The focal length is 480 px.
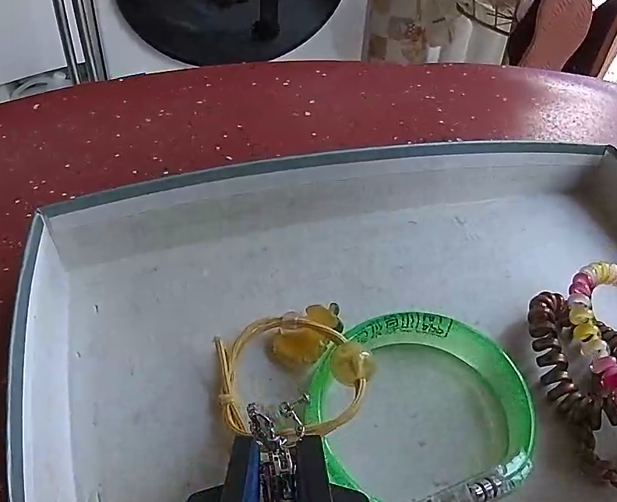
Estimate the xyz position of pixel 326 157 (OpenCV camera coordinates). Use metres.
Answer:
(0.007, -0.038, 0.191)

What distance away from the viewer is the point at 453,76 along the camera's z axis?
343mm

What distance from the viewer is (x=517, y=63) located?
0.74m

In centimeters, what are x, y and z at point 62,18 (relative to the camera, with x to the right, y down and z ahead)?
(-39.8, -41.0, 66.8)

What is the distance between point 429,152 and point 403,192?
0.072 feet

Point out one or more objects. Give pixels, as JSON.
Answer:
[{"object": "metal pendant", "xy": [269, 481]}]

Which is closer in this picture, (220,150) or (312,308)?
(312,308)

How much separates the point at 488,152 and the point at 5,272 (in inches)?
8.97

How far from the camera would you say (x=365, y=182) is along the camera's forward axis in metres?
0.20

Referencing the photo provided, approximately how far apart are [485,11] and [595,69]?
8.85 inches

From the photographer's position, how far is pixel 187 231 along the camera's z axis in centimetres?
18.9

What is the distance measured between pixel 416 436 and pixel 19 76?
43.98 inches

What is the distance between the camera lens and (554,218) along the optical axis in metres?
0.23

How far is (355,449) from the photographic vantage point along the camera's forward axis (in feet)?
0.45

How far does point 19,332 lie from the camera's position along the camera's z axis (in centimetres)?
12.7

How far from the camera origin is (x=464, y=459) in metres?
0.14

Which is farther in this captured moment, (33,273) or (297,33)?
(297,33)

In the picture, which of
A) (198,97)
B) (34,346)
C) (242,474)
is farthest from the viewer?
(198,97)
